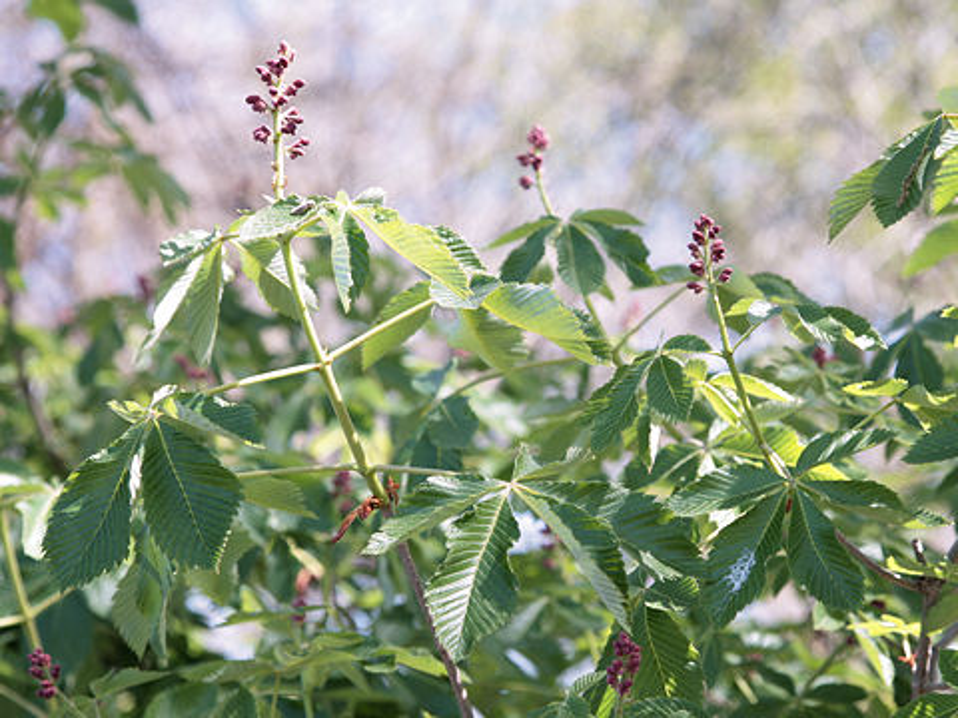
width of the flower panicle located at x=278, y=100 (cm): 3.6
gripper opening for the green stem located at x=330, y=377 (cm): 0.7
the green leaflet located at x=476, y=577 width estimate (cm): 4.1
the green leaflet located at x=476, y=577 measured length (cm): 9.1
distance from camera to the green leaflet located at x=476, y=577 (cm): 83.4
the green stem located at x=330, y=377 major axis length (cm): 16.4
